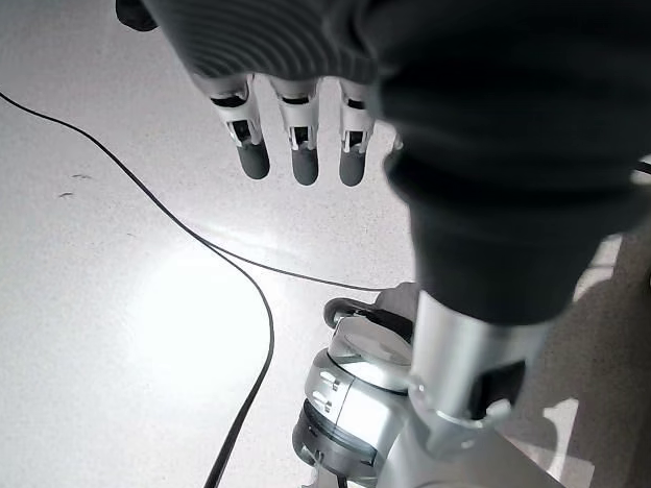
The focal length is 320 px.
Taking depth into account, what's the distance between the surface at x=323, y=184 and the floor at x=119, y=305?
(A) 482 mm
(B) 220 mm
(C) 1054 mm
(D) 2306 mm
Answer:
(A)
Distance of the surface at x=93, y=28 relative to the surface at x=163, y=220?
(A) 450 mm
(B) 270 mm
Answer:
(A)
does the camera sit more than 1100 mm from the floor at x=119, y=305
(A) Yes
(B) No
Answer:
(B)
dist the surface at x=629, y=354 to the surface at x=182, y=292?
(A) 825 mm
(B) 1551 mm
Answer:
(A)
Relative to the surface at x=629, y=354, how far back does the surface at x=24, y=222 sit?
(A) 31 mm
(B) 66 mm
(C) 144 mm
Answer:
(C)
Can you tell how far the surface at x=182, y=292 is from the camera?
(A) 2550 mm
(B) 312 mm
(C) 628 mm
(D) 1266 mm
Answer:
(C)
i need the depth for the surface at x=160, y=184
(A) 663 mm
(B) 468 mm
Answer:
(A)
